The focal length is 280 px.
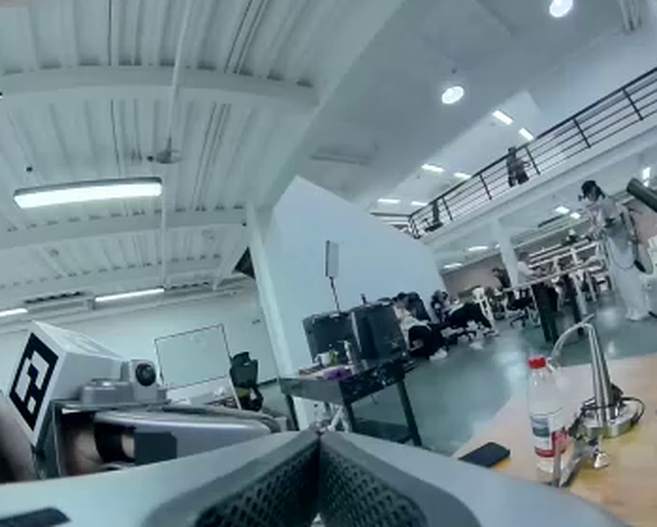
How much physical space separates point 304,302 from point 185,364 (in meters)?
2.335

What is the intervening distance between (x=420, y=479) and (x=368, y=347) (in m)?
3.528

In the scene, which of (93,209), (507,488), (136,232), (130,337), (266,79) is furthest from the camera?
(130,337)

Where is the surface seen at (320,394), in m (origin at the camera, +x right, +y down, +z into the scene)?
(-0.049, 0.831, 1.685)

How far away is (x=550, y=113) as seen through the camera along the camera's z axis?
413.6 cm

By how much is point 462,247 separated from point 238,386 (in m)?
4.394

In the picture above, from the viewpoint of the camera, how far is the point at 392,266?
4.235m

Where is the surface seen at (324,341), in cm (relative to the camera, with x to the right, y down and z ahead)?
(-4.2, 85.8, 304.1)

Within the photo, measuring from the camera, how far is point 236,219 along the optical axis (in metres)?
3.439

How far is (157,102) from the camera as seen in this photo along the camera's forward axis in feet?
5.597

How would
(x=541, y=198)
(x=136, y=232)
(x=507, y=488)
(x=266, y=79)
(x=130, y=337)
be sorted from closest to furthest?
(x=507, y=488), (x=266, y=79), (x=136, y=232), (x=130, y=337), (x=541, y=198)

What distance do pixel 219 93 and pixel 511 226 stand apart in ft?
16.377

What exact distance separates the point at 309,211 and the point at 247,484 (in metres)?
3.717

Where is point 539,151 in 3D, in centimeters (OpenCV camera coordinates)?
(375.9, -211.9, 437.1)

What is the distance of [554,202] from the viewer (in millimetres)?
4240

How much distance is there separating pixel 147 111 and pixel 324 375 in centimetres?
221.5

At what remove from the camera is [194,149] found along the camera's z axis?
90.30 inches

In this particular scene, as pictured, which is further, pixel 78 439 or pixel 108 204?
pixel 108 204

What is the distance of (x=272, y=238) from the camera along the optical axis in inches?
129.15

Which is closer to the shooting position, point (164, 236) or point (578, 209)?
point (164, 236)

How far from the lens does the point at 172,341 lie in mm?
3989

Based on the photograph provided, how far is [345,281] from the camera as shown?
366.9 cm

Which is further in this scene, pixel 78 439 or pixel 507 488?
pixel 78 439
